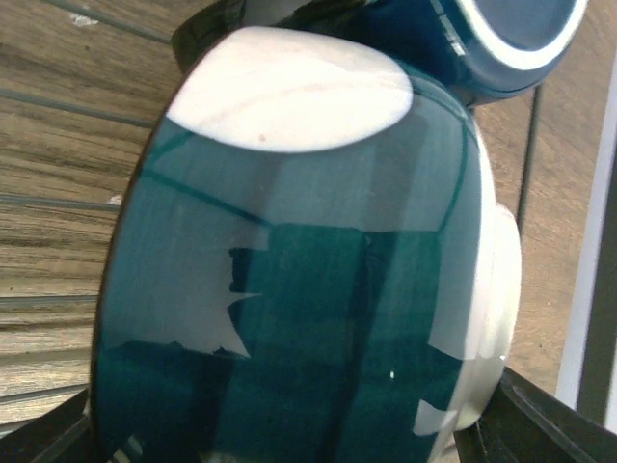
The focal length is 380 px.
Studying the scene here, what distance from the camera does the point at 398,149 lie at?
0.194ft

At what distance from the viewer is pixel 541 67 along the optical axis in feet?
0.346

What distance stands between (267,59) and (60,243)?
114 mm

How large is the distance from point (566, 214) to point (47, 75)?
17.08 inches

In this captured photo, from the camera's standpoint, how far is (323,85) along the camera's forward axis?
0.061 meters

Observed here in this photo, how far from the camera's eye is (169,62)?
0.149 meters

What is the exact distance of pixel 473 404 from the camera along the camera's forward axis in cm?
6.7

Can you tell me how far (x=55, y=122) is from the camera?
0.426 ft

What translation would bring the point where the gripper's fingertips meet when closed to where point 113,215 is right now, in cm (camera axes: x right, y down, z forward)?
(-7.6, -4.0, 4.8)

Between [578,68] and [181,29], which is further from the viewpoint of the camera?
[578,68]

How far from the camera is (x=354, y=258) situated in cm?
5.5

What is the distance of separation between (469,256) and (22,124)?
14.3cm

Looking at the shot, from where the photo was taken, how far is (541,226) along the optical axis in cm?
34.9

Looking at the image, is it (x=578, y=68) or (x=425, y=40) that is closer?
(x=425, y=40)

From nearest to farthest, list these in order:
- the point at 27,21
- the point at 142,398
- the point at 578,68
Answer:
1. the point at 142,398
2. the point at 27,21
3. the point at 578,68

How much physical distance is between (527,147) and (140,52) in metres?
0.309

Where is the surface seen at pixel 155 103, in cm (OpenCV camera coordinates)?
(-6.0, -5.0, 14.7)

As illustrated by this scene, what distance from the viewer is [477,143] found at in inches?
2.58

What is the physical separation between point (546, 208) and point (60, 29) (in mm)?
384

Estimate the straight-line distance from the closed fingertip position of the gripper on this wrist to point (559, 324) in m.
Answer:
0.410

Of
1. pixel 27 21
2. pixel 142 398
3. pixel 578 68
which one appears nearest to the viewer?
pixel 142 398

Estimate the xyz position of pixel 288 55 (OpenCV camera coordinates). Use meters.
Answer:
(-0.003, -0.030, 0.064)

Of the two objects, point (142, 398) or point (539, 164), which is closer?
point (142, 398)

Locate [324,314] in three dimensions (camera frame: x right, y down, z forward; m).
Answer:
(0.003, 0.012, 0.055)

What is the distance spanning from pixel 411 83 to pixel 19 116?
12.9 cm

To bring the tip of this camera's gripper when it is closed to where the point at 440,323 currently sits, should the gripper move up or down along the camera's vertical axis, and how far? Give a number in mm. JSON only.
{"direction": "up", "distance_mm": 21}

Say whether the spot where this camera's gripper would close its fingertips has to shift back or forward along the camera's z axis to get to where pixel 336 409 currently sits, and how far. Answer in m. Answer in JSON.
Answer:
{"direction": "back", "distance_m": 0.040}
